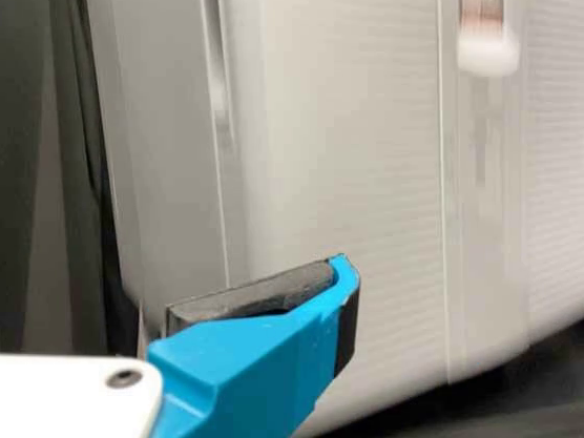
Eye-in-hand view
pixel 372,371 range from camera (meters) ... 0.27
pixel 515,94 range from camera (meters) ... 0.28
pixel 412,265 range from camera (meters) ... 0.27
